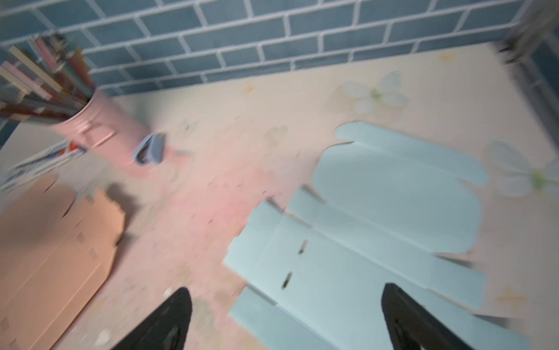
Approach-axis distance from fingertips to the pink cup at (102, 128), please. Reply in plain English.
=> That'd be 26.9 cm.
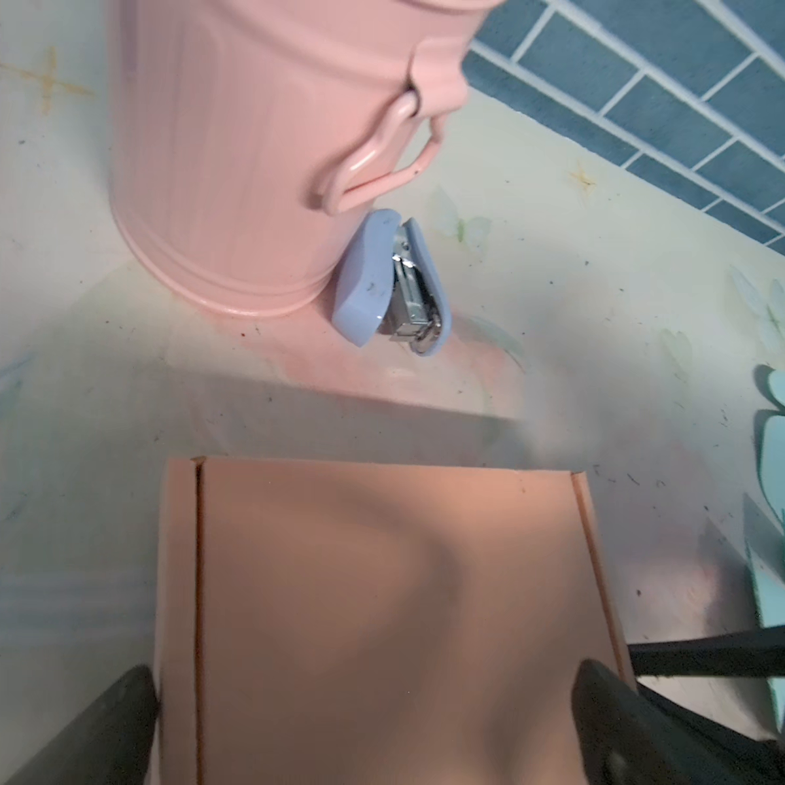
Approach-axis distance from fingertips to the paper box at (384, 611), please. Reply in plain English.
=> That'd be 2.3 cm.
